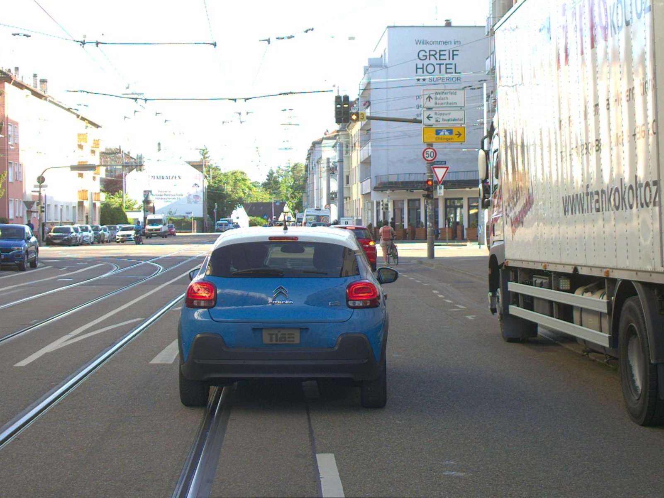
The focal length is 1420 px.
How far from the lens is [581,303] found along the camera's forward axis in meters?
13.3

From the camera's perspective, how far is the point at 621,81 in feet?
36.6

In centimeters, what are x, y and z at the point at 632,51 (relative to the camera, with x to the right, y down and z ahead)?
(228, -149, 1081)

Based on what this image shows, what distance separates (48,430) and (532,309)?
7.42 meters

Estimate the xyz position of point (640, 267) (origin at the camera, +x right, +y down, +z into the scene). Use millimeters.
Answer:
(2332, 137, 10769)

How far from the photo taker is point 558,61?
45.7ft

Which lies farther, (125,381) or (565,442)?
(125,381)

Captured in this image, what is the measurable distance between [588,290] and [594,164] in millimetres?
2674

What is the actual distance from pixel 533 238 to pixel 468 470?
23.5ft

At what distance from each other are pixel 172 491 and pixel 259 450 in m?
1.62

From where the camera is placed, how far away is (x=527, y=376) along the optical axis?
48.4ft

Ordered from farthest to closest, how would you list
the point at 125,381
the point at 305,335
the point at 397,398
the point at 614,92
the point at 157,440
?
the point at 125,381
the point at 397,398
the point at 614,92
the point at 305,335
the point at 157,440

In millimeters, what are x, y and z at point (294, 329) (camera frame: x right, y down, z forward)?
(-286, 607, 10820)

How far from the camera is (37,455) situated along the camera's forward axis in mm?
9500

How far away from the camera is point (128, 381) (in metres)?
13.6

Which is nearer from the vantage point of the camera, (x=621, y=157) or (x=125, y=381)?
(x=621, y=157)

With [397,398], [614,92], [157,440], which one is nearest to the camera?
[157,440]

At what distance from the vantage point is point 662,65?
32.4ft

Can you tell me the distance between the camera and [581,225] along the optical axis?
1311cm

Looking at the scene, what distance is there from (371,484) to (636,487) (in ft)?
5.34

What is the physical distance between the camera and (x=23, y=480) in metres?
8.57

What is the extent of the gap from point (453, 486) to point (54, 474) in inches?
96.3

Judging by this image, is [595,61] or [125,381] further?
[125,381]
